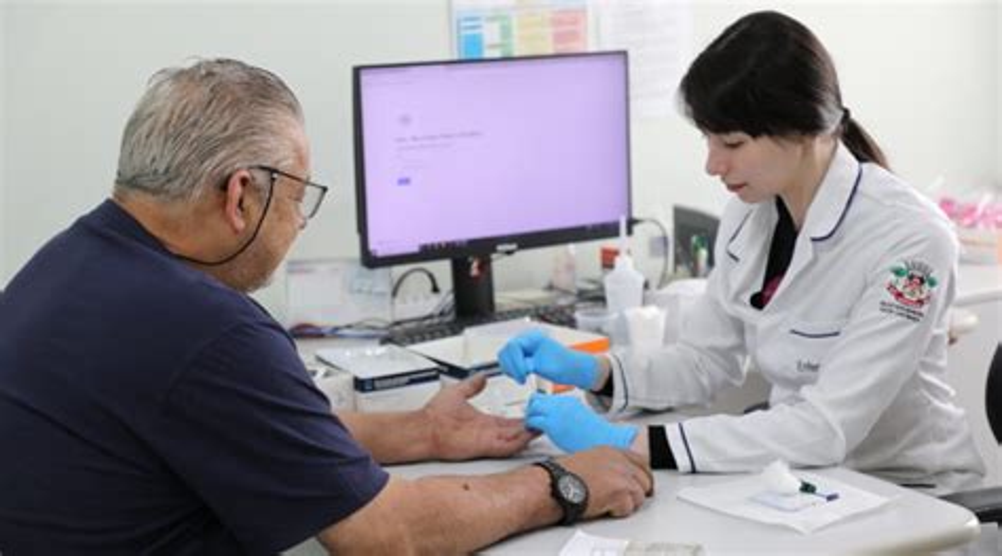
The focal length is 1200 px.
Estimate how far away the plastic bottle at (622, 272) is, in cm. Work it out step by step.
Edges: (624, 216), (624, 314)
Real size across the view ≈ 20.0 cm
Apparent size = 314 - 216 = 98 px
Distance from the camera = focal length × real size / apparent size = 1200 × 20.0 / 98 = 244.9 cm
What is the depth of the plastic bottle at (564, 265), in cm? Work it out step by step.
Edges: (569, 244), (566, 292)
Real size across the view ≈ 11.2 cm
Apparent size = √((569 - 566)² + (292 - 244)²) = 48 px
Distance from the camera = focal length × real size / apparent size = 1200 × 11.2 / 48 = 280.0 cm
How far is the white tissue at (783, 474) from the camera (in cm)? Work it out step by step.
Edges: (761, 479), (800, 479)
Real size across the view ≈ 4.9 cm
Apparent size = 800 - 761 = 39 px
Distance from the camera = focal length × real size / apparent size = 1200 × 4.9 / 39 = 150.8 cm
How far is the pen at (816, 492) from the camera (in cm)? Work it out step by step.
Edges: (800, 482), (839, 498)
Real size across the view ≈ 5.4 cm
Apparent size = √((839 - 800)² + (498 - 482)²) = 42 px
Distance from the camera = focal length × real size / apparent size = 1200 × 5.4 / 42 = 154.3 cm
